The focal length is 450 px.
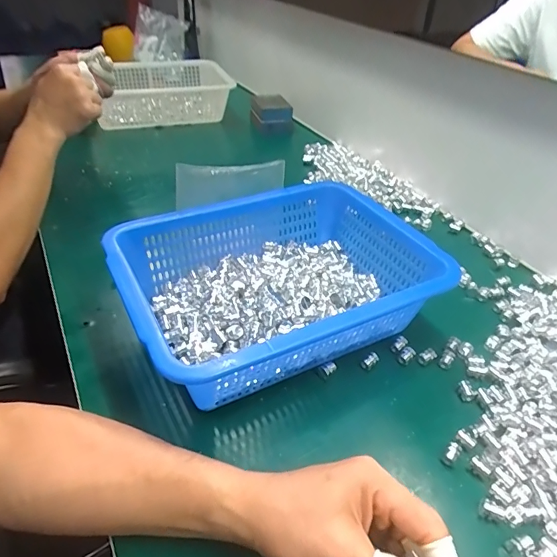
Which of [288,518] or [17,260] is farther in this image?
[17,260]

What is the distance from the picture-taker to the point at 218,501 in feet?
0.91

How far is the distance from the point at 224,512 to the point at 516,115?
64.5cm

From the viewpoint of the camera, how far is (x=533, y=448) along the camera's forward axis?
371 mm

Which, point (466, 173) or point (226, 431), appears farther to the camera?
point (466, 173)

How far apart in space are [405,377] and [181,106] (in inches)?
29.76

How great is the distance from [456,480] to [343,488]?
0.15 metres

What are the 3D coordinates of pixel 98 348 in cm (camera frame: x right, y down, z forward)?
(-18.5, 7.2, 46.1)

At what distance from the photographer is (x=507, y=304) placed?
0.53m

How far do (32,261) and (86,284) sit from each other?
0.313 feet

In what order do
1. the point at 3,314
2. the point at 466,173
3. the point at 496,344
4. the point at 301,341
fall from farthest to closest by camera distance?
the point at 466,173
the point at 3,314
the point at 496,344
the point at 301,341

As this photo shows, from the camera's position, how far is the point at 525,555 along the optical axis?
0.31m

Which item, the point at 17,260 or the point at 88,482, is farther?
the point at 17,260

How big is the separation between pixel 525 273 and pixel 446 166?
0.741ft

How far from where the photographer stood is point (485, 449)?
14.80 inches

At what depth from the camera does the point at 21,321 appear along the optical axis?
628 mm

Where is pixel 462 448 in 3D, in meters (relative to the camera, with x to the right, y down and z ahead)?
(0.155, 0.143, 0.377)

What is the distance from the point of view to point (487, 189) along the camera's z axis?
0.67 m

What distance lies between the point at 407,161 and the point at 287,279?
412 millimetres

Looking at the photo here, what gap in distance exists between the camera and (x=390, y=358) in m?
0.46

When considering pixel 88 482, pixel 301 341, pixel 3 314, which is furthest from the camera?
pixel 3 314

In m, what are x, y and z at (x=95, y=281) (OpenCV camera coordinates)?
(-0.217, 0.004, 0.531)

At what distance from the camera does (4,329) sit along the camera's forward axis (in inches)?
24.85
